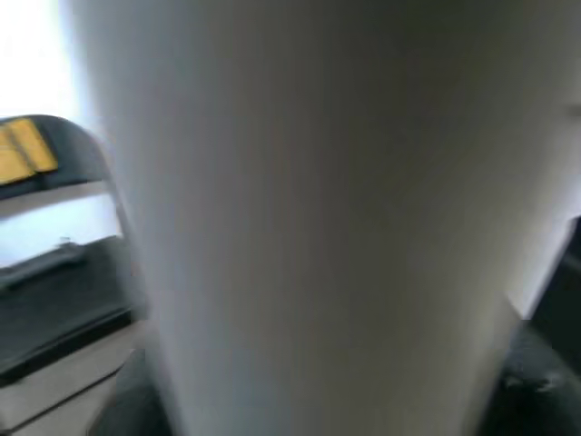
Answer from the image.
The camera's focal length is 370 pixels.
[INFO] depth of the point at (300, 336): 0.061 meters.
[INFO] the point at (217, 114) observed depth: 0.046 meters.
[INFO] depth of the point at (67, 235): 0.910 meters.
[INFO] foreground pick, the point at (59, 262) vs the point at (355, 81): The point at (355, 81).
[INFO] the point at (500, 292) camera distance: 0.062 meters.
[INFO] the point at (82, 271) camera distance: 0.818 meters.
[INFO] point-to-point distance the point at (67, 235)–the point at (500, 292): 1.041 meters.
